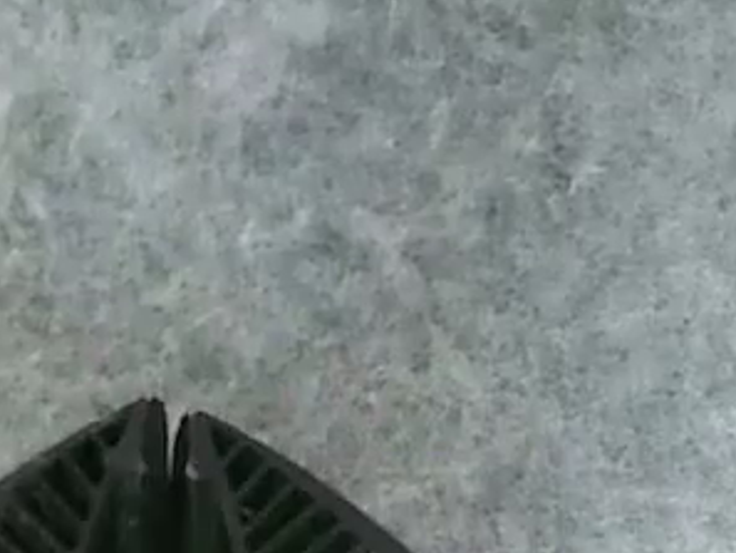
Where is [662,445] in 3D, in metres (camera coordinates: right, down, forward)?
(0.038, 0.022, 0.152)

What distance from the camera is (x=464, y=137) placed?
5.69 inches

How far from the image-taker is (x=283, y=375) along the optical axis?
5.34 inches

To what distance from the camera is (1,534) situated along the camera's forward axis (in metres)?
0.10

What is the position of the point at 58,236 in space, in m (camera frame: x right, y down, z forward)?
(-0.036, -0.005, 0.128)

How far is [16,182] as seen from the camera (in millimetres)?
126

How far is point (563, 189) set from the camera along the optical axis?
14.9 cm

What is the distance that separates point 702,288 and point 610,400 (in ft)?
0.07

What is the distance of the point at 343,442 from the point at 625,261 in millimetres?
45

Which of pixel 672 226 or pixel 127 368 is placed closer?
pixel 127 368

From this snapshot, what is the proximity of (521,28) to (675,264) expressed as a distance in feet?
0.12

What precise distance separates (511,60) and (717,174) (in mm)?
33

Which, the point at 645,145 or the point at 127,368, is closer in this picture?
the point at 127,368

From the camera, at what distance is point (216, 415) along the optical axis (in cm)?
13.3

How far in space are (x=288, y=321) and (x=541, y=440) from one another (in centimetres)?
3.7

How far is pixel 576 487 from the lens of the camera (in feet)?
0.49

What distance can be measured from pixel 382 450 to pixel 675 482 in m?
0.04

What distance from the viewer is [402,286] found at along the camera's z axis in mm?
141

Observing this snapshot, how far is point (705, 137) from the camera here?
0.16m

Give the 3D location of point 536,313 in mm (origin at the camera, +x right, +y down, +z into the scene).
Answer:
(22, 5, 147)

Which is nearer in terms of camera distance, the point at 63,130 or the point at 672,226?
the point at 63,130
